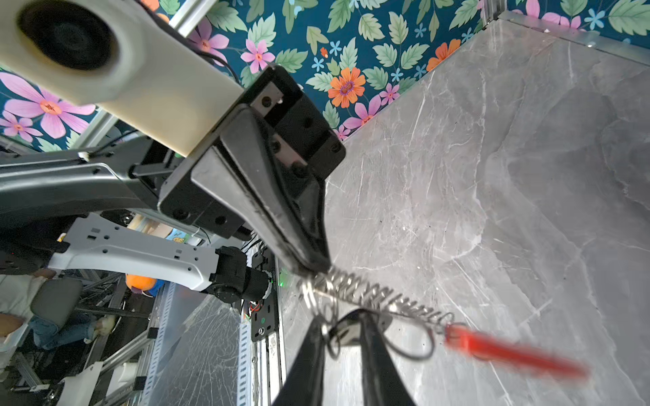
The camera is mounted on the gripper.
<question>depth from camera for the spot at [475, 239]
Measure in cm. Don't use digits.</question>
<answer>thirty-four centimetres</answer>
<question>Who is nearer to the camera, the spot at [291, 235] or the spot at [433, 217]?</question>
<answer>the spot at [291, 235]</answer>
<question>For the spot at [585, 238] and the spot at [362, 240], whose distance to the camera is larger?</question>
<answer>the spot at [362, 240]</answer>
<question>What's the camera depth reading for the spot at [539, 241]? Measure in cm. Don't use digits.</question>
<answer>thirty centimetres</answer>
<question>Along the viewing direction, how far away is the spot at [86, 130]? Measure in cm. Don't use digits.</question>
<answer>forty-nine centimetres</answer>
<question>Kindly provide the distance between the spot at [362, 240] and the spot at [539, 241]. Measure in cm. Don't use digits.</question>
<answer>twenty-seven centimetres</answer>
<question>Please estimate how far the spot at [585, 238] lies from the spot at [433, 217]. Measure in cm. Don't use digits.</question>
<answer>eighteen centimetres</answer>
